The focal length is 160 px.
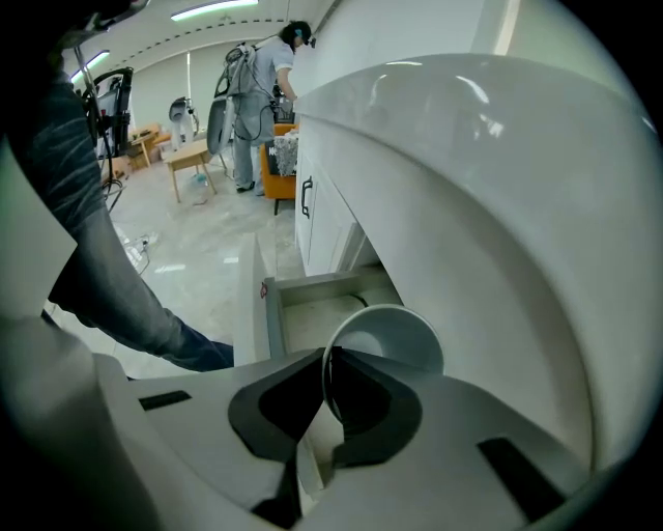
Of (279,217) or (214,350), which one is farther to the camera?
(279,217)

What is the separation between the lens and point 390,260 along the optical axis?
0.136 meters

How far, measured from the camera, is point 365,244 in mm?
213

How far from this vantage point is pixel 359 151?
14.3cm

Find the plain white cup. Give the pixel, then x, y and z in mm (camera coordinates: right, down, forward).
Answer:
[392, 337], at (48, 55, 117)

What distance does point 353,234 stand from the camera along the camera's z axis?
206mm

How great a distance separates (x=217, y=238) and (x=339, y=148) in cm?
109.8

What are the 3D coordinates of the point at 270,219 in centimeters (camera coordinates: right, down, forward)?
(-47.4, -38.8, 110.0)

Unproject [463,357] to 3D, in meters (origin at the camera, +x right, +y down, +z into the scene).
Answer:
(0.076, 0.051, 0.067)

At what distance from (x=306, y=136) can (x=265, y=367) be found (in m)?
0.580

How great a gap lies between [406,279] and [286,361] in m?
0.104

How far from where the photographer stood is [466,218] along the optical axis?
63 millimetres

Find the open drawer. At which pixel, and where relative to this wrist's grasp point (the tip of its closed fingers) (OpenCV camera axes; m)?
[310, 302], offset (-0.030, -0.001, 0.138)

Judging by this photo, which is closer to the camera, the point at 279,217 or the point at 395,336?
the point at 395,336

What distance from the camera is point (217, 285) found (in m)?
0.741

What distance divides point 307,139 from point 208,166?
7.369ft

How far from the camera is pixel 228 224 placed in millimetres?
1008

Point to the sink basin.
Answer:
(498, 206)

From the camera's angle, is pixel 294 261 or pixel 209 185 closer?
pixel 294 261

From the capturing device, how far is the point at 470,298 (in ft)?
0.212
